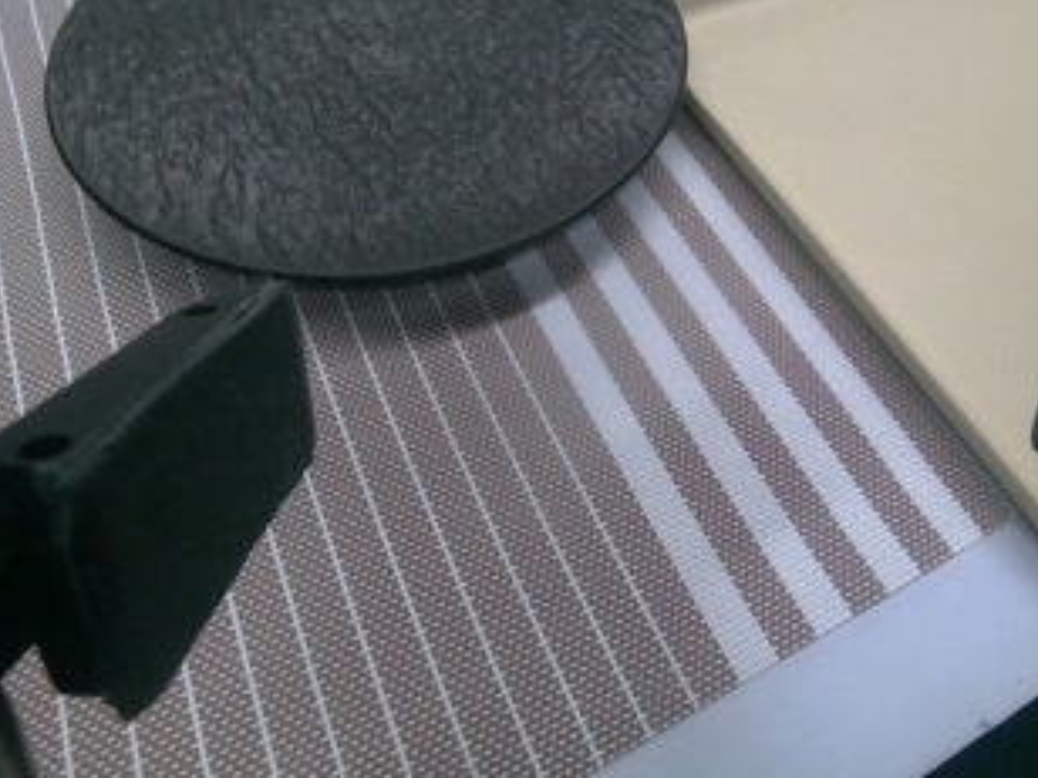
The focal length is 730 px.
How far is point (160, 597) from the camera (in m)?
0.064
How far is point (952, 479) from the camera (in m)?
0.206
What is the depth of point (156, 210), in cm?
20.9
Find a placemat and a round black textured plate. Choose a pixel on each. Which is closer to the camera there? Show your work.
Placemat: at (645, 473), depth ≈ 20.0 cm
Round black textured plate: at (325, 122), depth ≈ 24.7 cm
Compare the depths: 20.0 < 24.7
Closer to the camera: placemat
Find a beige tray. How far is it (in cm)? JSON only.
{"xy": [1012, 129], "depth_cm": 27.8}
